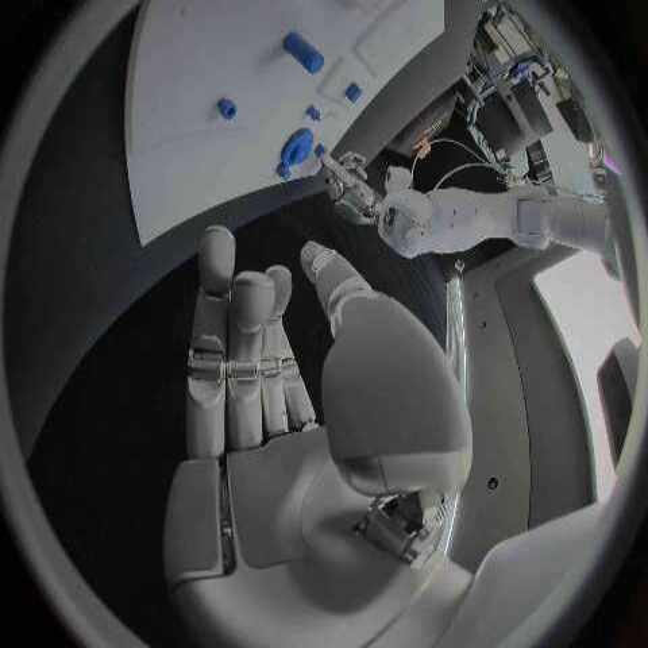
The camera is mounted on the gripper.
| point x=226, y=189 camera depth | 207 mm |
| point x=197, y=213 depth (from camera) | 202 mm |
| point x=388, y=265 distance from lens | 1321 mm |
| point x=266, y=141/point x=300, y=143 farther from lens | Point x=300, y=143 |
| point x=369, y=127 or point x=408, y=269 nearer camera | Point x=369, y=127 |
